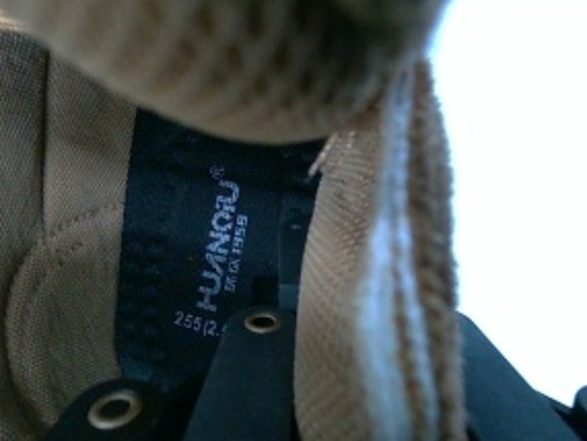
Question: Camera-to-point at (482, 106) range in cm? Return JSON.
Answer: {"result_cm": 17}

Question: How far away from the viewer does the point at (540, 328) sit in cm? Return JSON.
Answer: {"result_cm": 19}

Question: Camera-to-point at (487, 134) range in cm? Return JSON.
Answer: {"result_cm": 17}

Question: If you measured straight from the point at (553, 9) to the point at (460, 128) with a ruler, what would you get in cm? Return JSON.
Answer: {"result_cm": 5}

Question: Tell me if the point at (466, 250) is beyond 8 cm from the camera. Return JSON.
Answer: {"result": true}

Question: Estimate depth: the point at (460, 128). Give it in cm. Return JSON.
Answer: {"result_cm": 17}

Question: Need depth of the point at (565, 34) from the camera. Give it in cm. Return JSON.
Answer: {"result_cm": 16}

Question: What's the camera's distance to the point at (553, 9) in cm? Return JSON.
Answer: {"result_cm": 16}

